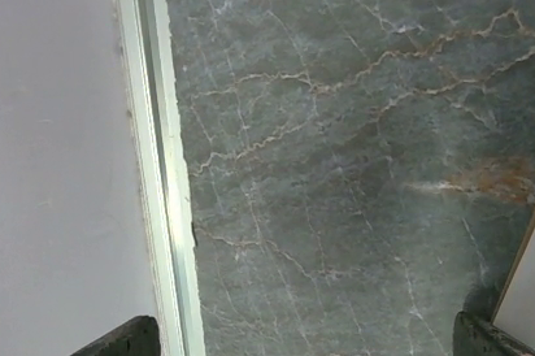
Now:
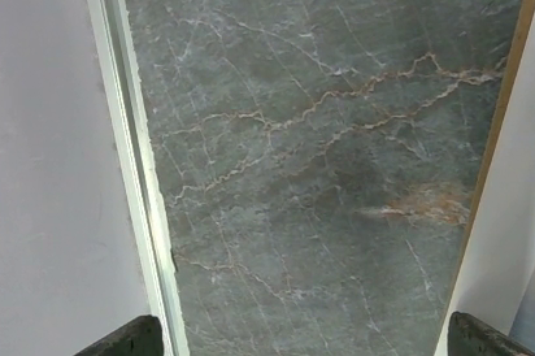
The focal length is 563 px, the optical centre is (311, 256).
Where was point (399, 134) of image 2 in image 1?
[467, 101]
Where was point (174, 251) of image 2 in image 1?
[195, 224]
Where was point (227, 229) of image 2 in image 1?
[258, 201]
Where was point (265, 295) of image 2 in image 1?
[295, 275]
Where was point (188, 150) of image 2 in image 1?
[220, 113]
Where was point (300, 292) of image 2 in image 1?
[335, 273]
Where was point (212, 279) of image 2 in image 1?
[235, 256]
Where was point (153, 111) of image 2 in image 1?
[183, 69]
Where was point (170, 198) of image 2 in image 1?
[195, 166]
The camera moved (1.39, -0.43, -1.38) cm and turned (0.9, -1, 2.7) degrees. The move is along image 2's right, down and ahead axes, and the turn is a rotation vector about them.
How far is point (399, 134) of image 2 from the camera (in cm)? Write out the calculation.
Same point in image 1: (467, 101)
Lens distortion: small
With the camera's turn undone = (467, 101) rotated by (-0.9, 1, -2.7) degrees = (470, 102)
Disparity in x = 470 − 399 = 71 px
Pixels from centre = 470 − 311 = 159 px
Depth = (focal length × move right − pixels from centre × move ahead) / disparity = (563 × 1.39 − 159 × (-1.38)) / 71 = (782.57 − (-219.42)) / 71 = 1001.99 / 71 = 14.1 cm
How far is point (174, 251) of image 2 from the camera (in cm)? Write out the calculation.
Same point in image 1: (195, 224)
Lens distortion: small
With the camera's turn undone = (195, 224) rotated by (-0.9, 1, -2.7) degrees = (204, 238)
Disparity in x = 204 − 174 = 30 px
Pixels from centre = 204 − 311 = -107 px
Depth = (focal length × move right − pixels from centre × move ahead) / disparity = (563 × 1.39 − (-107) × (-1.38)) / 30 = (782.57 − 147.66) / 30 = 634.91 / 30 = 21.2 cm
